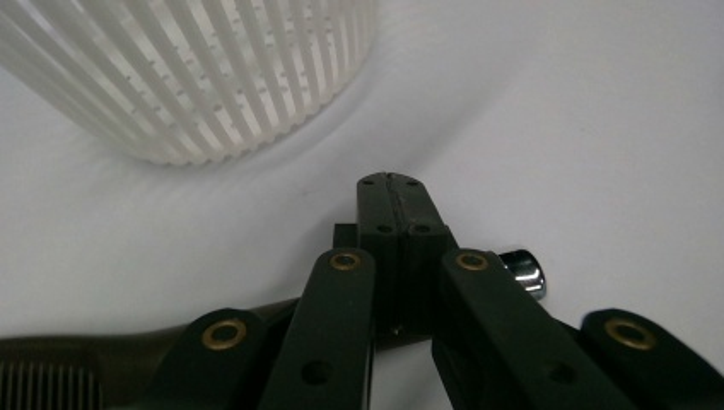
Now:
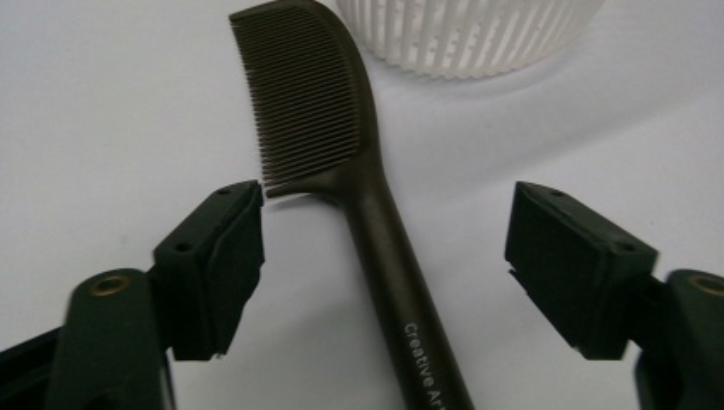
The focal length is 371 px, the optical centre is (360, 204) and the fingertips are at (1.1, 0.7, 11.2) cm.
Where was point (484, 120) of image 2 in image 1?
[297, 188]
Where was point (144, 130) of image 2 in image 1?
out of view
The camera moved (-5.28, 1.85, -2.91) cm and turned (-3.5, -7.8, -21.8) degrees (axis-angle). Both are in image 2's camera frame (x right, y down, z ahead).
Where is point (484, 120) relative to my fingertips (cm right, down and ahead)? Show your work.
In image 1: (297, 188)
Lens distortion: small
With the camera's turn undone = (297, 188) rotated by (3.5, 7.8, 21.8) degrees = (361, 153)
Shift in x = 361 - 484 = -123 px
Pixels from centre = 361 - 360 = 1 px
Depth = (focal length * move right - pixels from centre * move ahead) / shift = (371 * (-5.28) - 1 * (-2.91)) / (-123) = (-1958.88 - (-2.91)) / (-123) = -1955.97 / (-123) = 15.9 cm
Right of the camera = (x - centre x) * depth / focal length = (484 - 360) * 15.9 / 371 = 5.3 cm
Down from the camera = (y - centre y) * depth / focal length = (120 - 204) * 15.9 / 371 = -3.6 cm
From the fingertips = (right, down, depth) - fingertips = (5.3, -3.6, 15.9) - (1.1, 0.7, 11.2) = (4.2, -4.3, 4.7) cm
Would the fingertips close on that exact spot? no
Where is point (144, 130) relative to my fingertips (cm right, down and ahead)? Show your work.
In image 1: out of view, so can't triangulate
Depth by eye ≈ 15.4 cm
Right of the camera = (x - centre x) * depth / focal length = (144 - 360) * 15.4 / 371 = -9.0 cm
Down from the camera = (y - centre y) * depth / focal length = (130 - 204) * 15.4 / 371 = -3.1 cm
From the fingertips = (right, down, depth) - fingertips = (-9.0, -3.1, 15.4) - (1.1, 0.7, 11.2) = (-10.1, -3.8, 4.2) cm
Would the fingertips close on that exact spot? no
